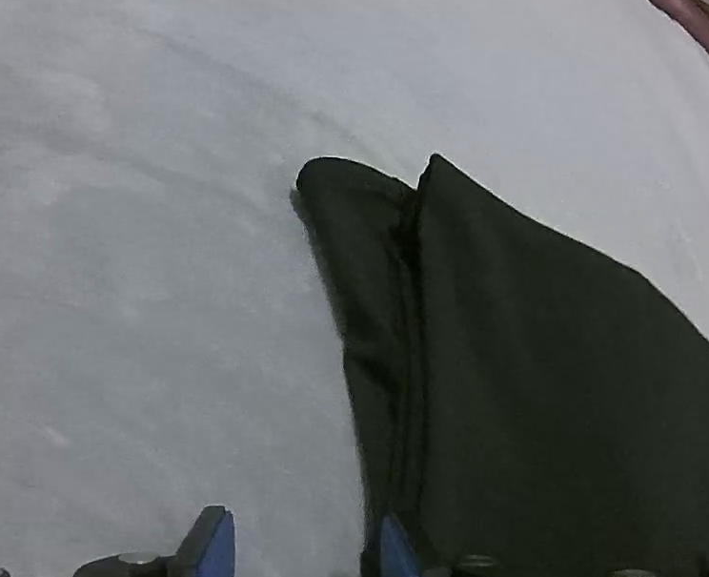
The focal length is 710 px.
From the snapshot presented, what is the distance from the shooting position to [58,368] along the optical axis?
158 millimetres

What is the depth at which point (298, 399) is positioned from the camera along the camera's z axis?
0.194 metres

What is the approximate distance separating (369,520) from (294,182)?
11.4cm

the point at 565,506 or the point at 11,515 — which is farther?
the point at 565,506

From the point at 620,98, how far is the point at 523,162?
0.203 metres

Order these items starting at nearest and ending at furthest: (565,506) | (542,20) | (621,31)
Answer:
(565,506)
(542,20)
(621,31)

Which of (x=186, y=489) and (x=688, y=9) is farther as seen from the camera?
(x=688, y=9)

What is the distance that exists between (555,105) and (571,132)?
0.021 m

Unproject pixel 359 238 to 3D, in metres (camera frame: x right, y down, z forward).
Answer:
(0.002, -0.016, 0.227)

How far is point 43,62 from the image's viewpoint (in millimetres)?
202

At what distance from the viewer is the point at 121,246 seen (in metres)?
0.185

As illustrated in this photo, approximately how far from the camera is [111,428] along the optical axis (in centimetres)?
15.8

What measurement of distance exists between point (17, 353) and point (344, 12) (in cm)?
23.5

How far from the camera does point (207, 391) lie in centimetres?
17.8

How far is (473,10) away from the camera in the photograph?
1.359 ft

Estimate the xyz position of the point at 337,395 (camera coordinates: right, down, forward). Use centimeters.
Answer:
(-0.5, 3.0, 20.2)

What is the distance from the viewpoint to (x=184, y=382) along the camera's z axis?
17.5 centimetres
